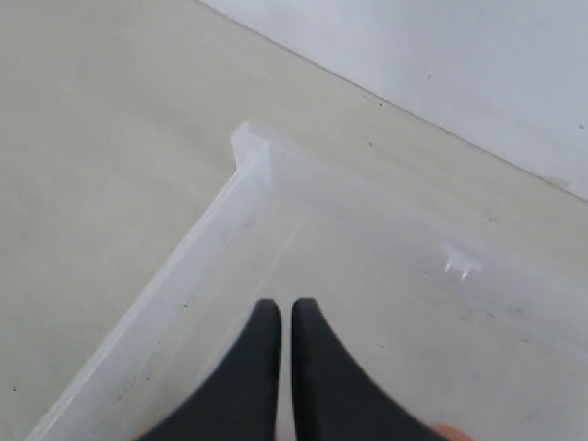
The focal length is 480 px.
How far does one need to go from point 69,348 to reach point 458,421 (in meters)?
0.258

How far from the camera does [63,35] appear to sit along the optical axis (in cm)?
47.0

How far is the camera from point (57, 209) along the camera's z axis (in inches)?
14.97

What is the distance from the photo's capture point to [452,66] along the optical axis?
35.9cm

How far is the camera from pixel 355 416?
71mm

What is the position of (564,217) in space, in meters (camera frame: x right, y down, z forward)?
(0.212, -0.003, 0.383)

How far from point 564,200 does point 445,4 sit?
18.6 centimetres

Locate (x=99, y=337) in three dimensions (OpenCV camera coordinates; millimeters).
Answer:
(-132, 80, 334)

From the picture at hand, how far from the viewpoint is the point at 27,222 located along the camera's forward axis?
1.228ft

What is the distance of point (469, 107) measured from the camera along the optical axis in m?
0.381

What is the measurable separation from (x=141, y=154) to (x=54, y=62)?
0.467 ft

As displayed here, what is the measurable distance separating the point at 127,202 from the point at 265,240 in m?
0.115

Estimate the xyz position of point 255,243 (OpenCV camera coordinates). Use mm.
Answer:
(-29, 17, 367)

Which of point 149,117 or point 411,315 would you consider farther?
point 149,117

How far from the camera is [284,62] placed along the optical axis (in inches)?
17.96

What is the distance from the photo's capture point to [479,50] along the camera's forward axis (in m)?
0.334

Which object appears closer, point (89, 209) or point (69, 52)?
point (89, 209)

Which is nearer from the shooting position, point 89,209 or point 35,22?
point 89,209

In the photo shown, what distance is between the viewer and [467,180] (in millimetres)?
397

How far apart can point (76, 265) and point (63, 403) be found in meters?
0.095

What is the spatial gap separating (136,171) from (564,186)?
347mm
